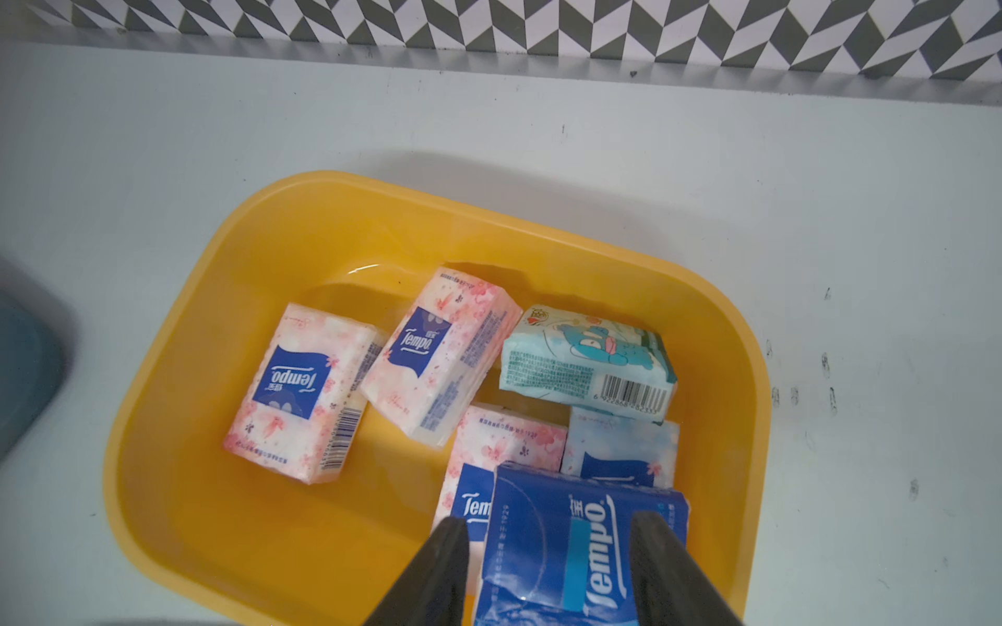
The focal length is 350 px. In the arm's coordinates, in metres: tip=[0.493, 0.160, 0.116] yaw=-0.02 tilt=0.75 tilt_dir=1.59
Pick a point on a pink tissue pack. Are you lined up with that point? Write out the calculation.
Pink tissue pack: pixel (499, 435)
Spot straight below the gripper: (533, 501)
Error right in the picture ≈ -0.015 m
Error up in the picture ≈ 0.021 m
Picture right, in the arm's axes = (cos(yaw), sin(yaw)) = (cos(-0.02), sin(-0.02)) = (1.000, -0.020)
Picture up, in the arm's axes = (-sin(yaw), cos(yaw)) = (0.020, 1.000)
Move = error right × picture right + error up × picture up = -0.015 × (1.000, -0.020) + 0.021 × (0.020, 1.000) = (-0.015, 0.021) m
New position = tip + move = (0.493, 0.160) + (-0.015, 0.021) = (0.478, 0.181) m
Length of the move = √((-0.015)² + 0.021²) = 0.026 m
Lined up (within 0.02 m)? 0.026 ≥ 0.02, so no
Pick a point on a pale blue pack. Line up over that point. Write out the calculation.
Pale blue pack: pixel (575, 359)
Spot straight below the gripper: (533, 501)
Error right in the picture ≈ 0.019 m
Error up in the picture ≈ 0.050 m
Picture right, in the arm's axes = (cos(yaw), sin(yaw)) = (cos(-0.02), sin(-0.02)) = (1.000, -0.020)
Picture up, in the arm's axes = (-sin(yaw), cos(yaw)) = (0.020, 1.000)
Move = error right × picture right + error up × picture up = 0.019 × (1.000, -0.020) + 0.050 × (0.020, 1.000) = (0.020, 0.050) m
New position = tip + move = (0.493, 0.160) + (0.020, 0.050) = (0.513, 0.210) m
Length of the move = √(0.020² + 0.050²) = 0.054 m
Lined up already (within 0.02 m)? 0.054 ≥ 0.02, so no
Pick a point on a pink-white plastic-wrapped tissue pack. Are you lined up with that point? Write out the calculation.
Pink-white plastic-wrapped tissue pack: pixel (294, 426)
Spot straight below the gripper: (533, 501)
Error right in the picture ≈ -0.115 m
Error up in the picture ≈ 0.024 m
Picture right, in the arm's axes = (cos(yaw), sin(yaw)) = (cos(-0.02), sin(-0.02)) = (1.000, -0.020)
Picture up, in the arm's axes = (-sin(yaw), cos(yaw)) = (0.020, 1.000)
Move = error right × picture right + error up × picture up = -0.115 × (1.000, -0.020) + 0.024 × (0.020, 1.000) = (-0.115, 0.026) m
New position = tip + move = (0.493, 0.160) + (-0.115, 0.026) = (0.378, 0.186) m
Length of the move = √((-0.115)² + 0.026²) = 0.118 m
Lined up (within 0.02 m)? 0.118 ≥ 0.02, so no
